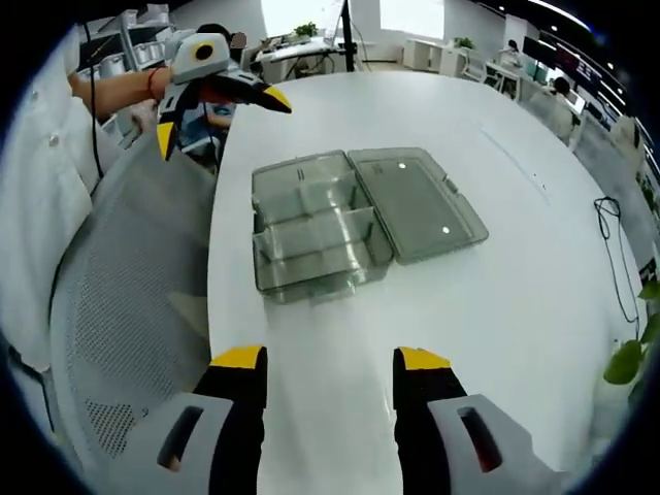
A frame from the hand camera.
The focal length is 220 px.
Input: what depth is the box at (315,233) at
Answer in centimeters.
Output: Somewhere near 20.4 centimeters.
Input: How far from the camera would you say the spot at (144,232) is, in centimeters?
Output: It's roughly 18.8 centimeters from the lens.
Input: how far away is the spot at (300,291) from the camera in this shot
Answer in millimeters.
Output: It's 178 millimeters away.
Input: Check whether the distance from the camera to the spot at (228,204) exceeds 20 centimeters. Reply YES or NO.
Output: YES
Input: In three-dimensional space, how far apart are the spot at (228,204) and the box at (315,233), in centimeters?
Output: Looks like 15.9 centimeters.
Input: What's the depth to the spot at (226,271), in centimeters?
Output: Approximately 22.6 centimeters.
